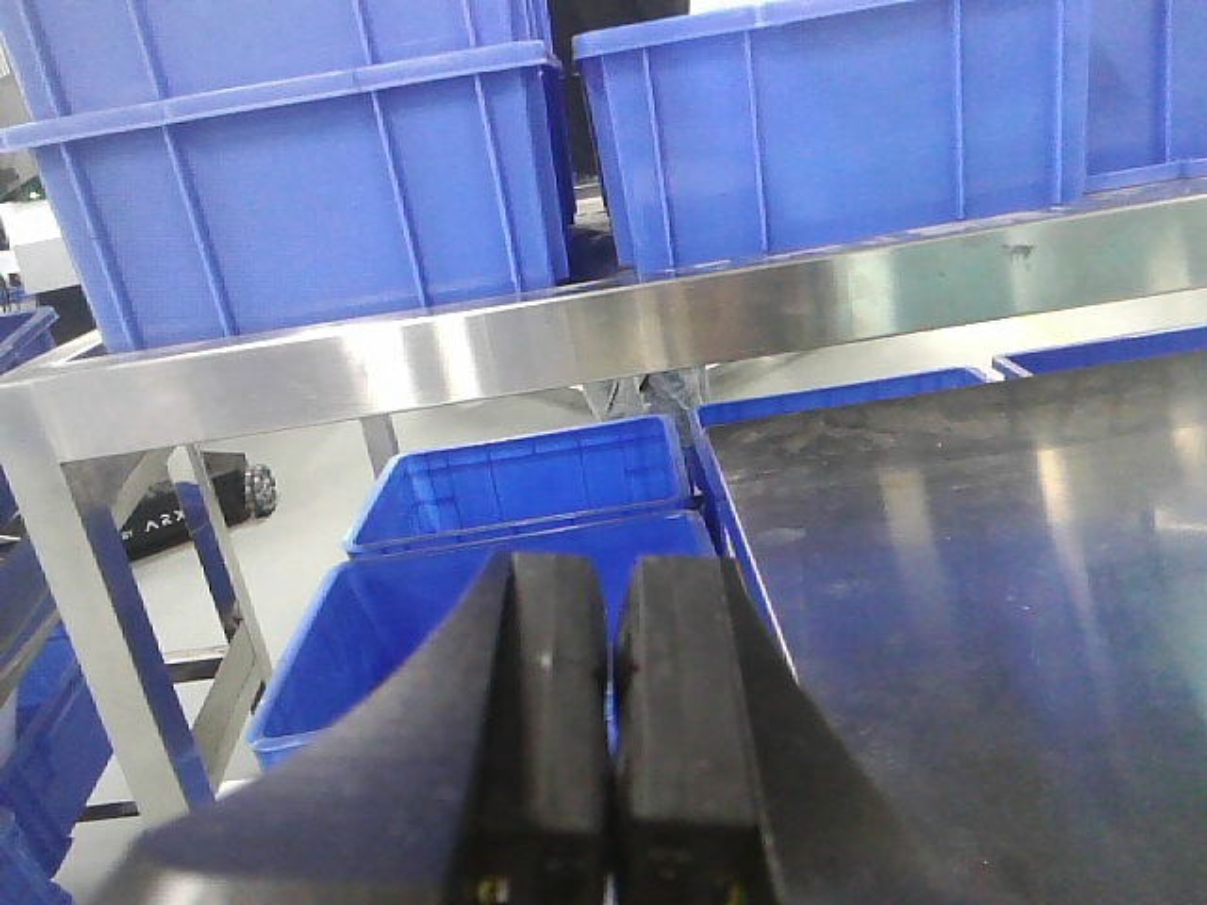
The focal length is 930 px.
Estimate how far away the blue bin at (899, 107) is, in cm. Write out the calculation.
Actual size ≈ 32.2 cm
Edge pixels: (601, 155), (1087, 77)
Apparent size = √((1087 - 601)² + (155 - 77)²) = 492 px
Depth = focal length × actual size / apparent size = 930 × 32.2 / 492 = 60.9 cm
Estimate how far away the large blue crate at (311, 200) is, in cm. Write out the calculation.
Actual size ≈ 32.0 cm
Edge pixels: (68, 239), (554, 163)
Apparent size = √((554 - 68)² + (239 - 163)²) = 492 px
Depth = focal length × actual size / apparent size = 930 × 32.0 / 492 = 60.5 cm
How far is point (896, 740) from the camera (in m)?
0.32
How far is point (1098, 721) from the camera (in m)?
0.32
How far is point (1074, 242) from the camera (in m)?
0.58
